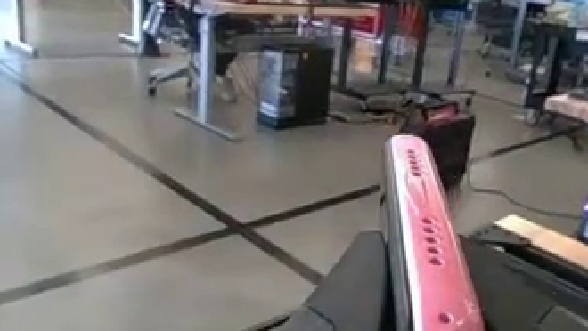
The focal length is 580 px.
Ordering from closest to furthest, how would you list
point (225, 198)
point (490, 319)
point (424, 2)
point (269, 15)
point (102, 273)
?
1. point (490, 319)
2. point (102, 273)
3. point (225, 198)
4. point (269, 15)
5. point (424, 2)

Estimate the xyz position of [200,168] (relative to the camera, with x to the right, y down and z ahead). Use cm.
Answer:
(-47.2, 1.3, 305.3)

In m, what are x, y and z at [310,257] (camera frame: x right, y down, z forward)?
(0.072, 0.359, 2.275)

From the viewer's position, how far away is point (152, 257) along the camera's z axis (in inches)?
86.49

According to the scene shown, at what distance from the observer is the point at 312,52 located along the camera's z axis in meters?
3.749

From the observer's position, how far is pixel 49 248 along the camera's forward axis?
2.205 m

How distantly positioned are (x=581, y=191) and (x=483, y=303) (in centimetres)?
348.4

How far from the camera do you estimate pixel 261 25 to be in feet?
12.566

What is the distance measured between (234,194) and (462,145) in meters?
1.252

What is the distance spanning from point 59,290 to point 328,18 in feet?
8.224

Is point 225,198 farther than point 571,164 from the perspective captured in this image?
No

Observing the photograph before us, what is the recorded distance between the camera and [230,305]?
1943mm

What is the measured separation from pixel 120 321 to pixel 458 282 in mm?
1894

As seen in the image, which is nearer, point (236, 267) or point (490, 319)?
point (490, 319)

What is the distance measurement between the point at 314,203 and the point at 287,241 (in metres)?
0.404

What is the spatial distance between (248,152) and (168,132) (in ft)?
1.732

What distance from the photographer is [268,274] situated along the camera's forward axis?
84.27 inches

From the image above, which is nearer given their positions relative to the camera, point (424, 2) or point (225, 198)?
point (225, 198)

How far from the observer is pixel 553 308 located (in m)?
0.071

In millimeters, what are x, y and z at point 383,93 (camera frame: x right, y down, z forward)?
(699, -555, 4390)

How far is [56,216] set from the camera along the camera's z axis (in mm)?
2450

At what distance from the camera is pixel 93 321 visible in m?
1.824

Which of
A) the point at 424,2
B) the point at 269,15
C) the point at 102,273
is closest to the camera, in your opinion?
the point at 102,273
